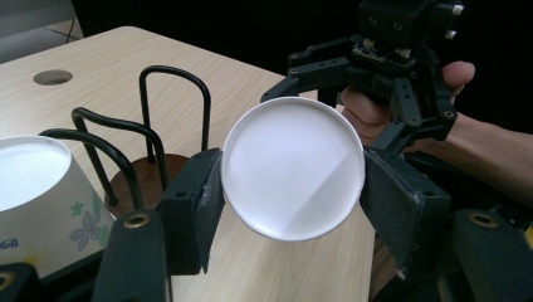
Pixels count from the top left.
Edge to edge, the paper cup at pixel (x=293, y=167) spans 48 mm.
The paper cup at pixel (x=293, y=167) lies at roughly 93 mm from the camera.
